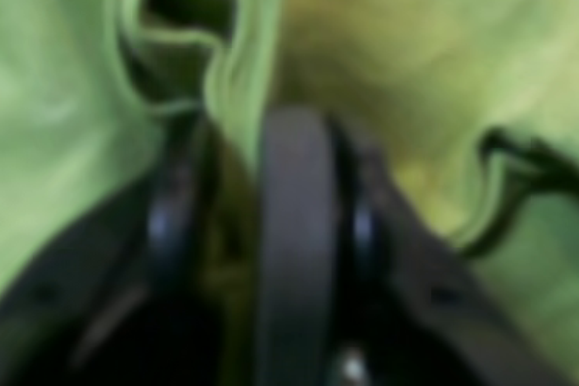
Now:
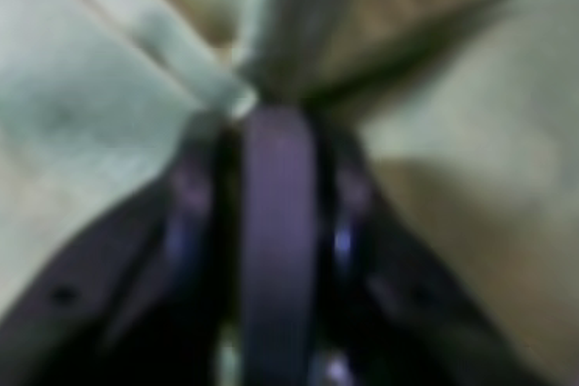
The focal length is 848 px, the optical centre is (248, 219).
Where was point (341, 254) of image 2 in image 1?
on the gripper
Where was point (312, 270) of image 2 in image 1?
on the gripper
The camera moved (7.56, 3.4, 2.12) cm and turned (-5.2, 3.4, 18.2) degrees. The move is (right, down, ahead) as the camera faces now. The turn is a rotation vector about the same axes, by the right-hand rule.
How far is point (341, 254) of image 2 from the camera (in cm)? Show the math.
In image 1: it moves with the camera, so can't triangulate
Depth ~ 9.9 cm
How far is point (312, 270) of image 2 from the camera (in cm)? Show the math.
In image 1: it moves with the camera, so can't triangulate
Depth ~ 10.0 cm
